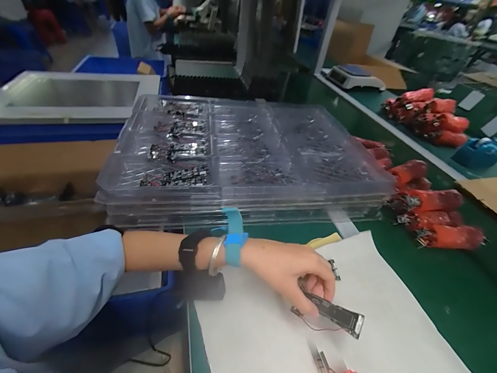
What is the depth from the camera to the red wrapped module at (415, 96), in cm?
89.2
